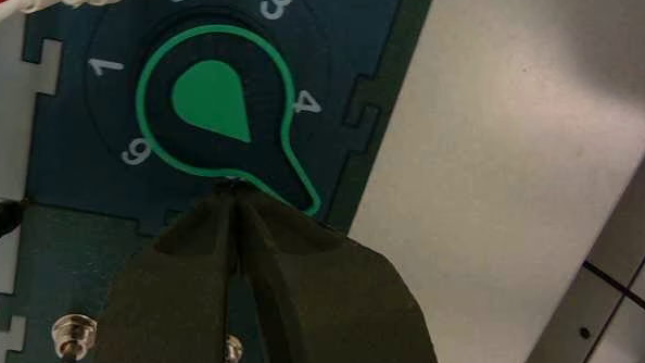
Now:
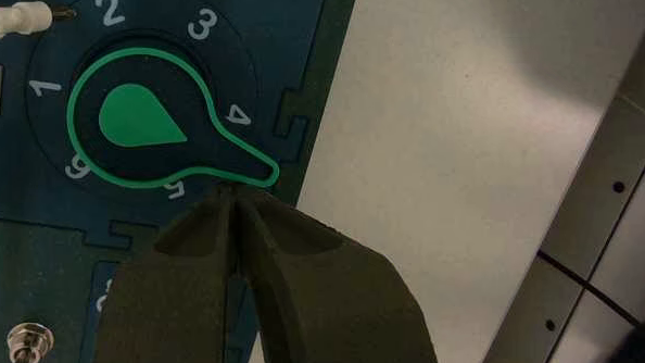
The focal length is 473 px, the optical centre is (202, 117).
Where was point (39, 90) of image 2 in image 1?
[100, 69]
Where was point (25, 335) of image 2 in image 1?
[71, 327]
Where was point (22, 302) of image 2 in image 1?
[69, 293]
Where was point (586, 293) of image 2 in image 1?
[626, 301]
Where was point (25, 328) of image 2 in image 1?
[71, 320]
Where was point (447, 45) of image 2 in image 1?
[505, 37]
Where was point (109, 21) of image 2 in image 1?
out of view
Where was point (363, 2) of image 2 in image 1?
out of view
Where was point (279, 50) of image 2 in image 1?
[355, 33]
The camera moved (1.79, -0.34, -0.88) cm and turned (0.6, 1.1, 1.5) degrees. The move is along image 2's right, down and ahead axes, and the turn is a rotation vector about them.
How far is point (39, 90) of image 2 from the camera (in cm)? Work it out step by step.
Same point in image 1: (100, 69)
Lens distortion: small
Without the rotation = (100, 69) rotated by (-0.6, -1.1, -1.5) degrees = (89, 77)
Disparity in x = 89 - 39 = 50 px
Pixels from centre = 89 - 202 = -113 px
Depth = (focal length × move right - pixels from centre × move ahead) / disparity = (473 × 1.79 - (-113) × (-0.88)) / 50 = (846.67 - 99.44) / 50 = 747.23 / 50 = 14.9 cm
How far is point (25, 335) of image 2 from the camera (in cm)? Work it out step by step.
Same point in image 1: (71, 327)
Lens distortion: small
Without the rotation = (71, 327) rotated by (-0.6, -1.1, -1.5) degrees = (66, 338)
Disparity in x = 66 - 25 = 41 px
Pixels from centre = 66 - 202 = -136 px
Depth = (focal length × move right - pixels from centre × move ahead) / disparity = (473 × 1.79 - (-136) × (-0.88)) / 41 = (846.67 - 119.68) / 41 = 726.99 / 41 = 17.7 cm
